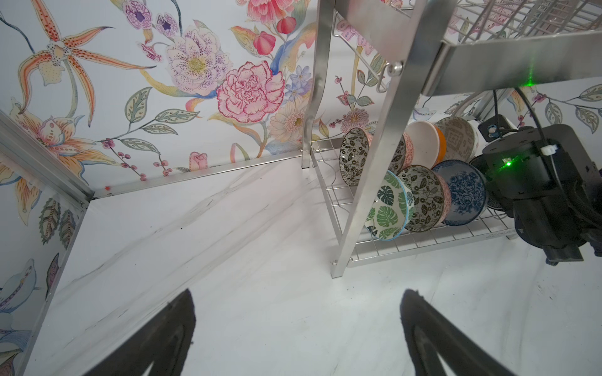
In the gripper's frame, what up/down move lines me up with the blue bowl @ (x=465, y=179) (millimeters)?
Down: 88 mm.
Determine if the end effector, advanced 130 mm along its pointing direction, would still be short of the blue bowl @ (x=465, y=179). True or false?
True.
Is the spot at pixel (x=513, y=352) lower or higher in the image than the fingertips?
Lower.
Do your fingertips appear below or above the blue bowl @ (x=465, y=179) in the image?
Below.
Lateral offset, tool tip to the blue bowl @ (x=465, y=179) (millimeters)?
Right: 319 mm.
